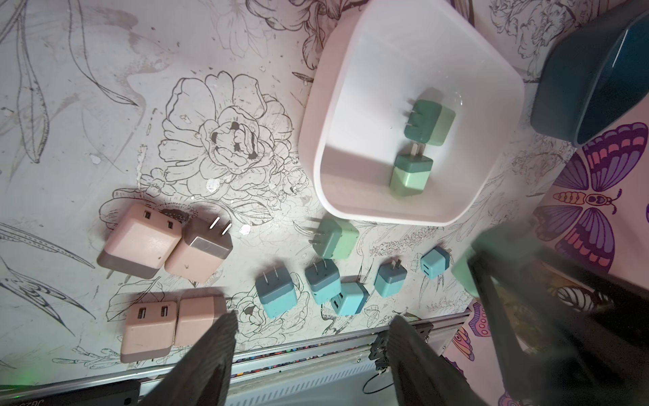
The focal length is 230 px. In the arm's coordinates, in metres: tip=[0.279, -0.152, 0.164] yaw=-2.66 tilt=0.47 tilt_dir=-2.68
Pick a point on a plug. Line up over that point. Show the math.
Plug: pixel (145, 237)
Where the gripper would land: (240, 185)
Error right in the image ≈ -0.079 m
Error up in the image ≈ -0.015 m
Image right, in the arm's axes = (cos(yaw), sin(yaw)) = (cos(-2.66), sin(-2.66)) = (-0.886, -0.463)
Image up, in the arm's axes = (-sin(yaw), cos(yaw)) = (0.463, -0.886)
Move = error right × image right + error up × image up = -0.079 × (-0.886, -0.463) + (-0.015) × (0.463, -0.886) = (0.063, 0.050) m
Goal = tip + move = (0.279, -0.152) + (0.063, 0.050) = (0.342, -0.102) m
Length of the move = √(0.063² + 0.050²) = 0.080 m
Lined up to begin with (within 0.02 m)? 0.080 ≥ 0.02, so no
